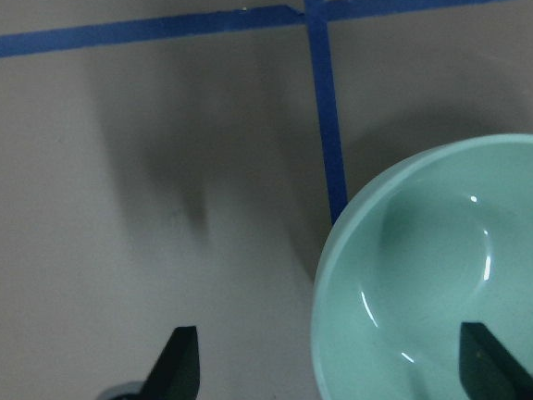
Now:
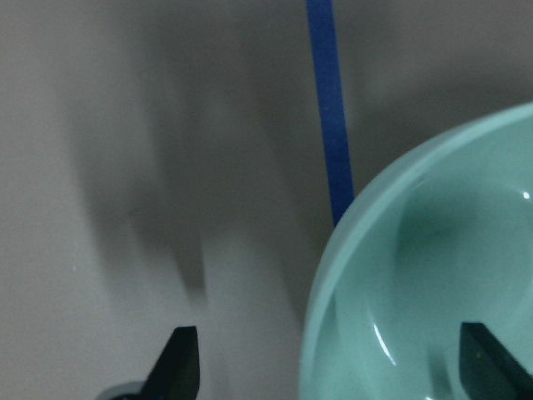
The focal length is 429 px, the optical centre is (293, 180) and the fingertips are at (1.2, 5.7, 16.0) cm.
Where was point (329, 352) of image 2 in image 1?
[325, 316]
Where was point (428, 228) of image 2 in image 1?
[405, 225]
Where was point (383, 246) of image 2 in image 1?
[369, 239]
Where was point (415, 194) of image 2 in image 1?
[396, 199]
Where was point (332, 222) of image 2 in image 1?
[331, 220]
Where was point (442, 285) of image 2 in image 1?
[415, 270]
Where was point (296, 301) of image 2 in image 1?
[299, 279]
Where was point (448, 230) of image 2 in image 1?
[420, 227]
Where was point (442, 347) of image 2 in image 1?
[416, 319]
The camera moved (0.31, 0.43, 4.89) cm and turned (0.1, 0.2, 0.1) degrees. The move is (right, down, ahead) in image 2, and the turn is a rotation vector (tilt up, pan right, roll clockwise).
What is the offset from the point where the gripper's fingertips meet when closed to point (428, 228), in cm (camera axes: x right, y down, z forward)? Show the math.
Same point in image 1: (405, 225)
Lens distortion: small
With the camera's turn undone = (405, 225) rotated by (-0.1, -0.2, -0.1) degrees = (404, 226)
Disparity in x = 404 - 428 = -24 px
Pixels from centre = 404 - 293 = 111 px
Depth = (focal length * move right - pixels from centre * move ahead) / disparity = (429 * 0.31 - 111 * 4.89) / (-24) = (132.99 - 542.79) / (-24) = -409.8 / (-24) = 17.1 cm
Right of the camera = (x - centre x) * depth / focal length = (428 - 293) * 17.1 / 429 = 5.4 cm
Down from the camera = (y - centre y) * depth / focal length = (228 - 180) * 17.1 / 429 = 1.9 cm
Offset = (right, down, depth) - fingertips = (5.4, 1.9, 17.1) - (1.2, 5.7, 16.0) = (4.2, -3.8, 1.1) cm
Between the fingers? no
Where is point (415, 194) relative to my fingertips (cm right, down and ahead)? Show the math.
Same point in image 1: (396, 199)
Lens distortion: small
With the camera's turn undone = (396, 199) rotated by (-0.1, -0.2, -0.1) degrees = (394, 200)
Disparity in x = 394 - 415 = -21 px
Pixels from centre = 394 - 293 = 101 px
Depth = (focal length * move right - pixels from centre * move ahead) / disparity = (429 * 0.31 - 101 * 4.89) / (-21) = (132.99 - 493.89) / (-21) = -360.9 / (-21) = 17.2 cm
Right of the camera = (x - centre x) * depth / focal length = (415 - 293) * 17.2 / 429 = 4.9 cm
Down from the camera = (y - centre y) * depth / focal length = (194 - 180) * 17.2 / 429 = 0.6 cm
Offset = (right, down, depth) - fingertips = (4.9, 0.6, 17.2) - (1.2, 5.7, 16.0) = (3.7, -5.1, 1.2) cm
Between the fingers? no
